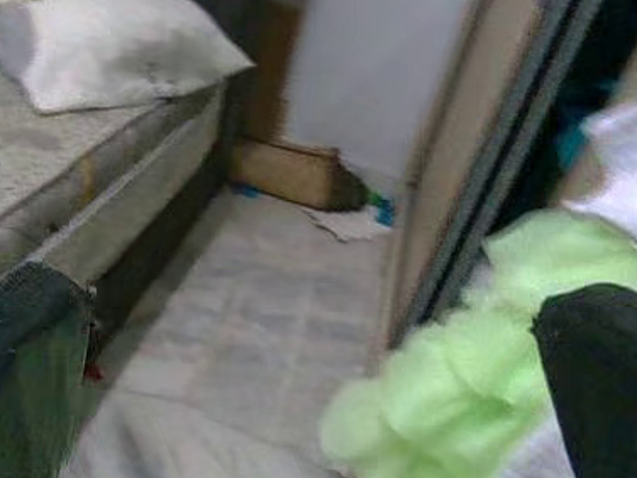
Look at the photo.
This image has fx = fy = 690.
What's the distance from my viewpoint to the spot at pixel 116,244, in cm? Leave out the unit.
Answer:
102.1
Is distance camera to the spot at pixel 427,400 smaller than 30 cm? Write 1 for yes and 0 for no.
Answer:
0
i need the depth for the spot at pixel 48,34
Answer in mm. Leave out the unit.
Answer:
1015
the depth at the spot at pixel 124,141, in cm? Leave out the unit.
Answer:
99.3
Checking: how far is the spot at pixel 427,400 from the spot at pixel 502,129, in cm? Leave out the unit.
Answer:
43.3
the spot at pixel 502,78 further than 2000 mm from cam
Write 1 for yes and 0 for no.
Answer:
0
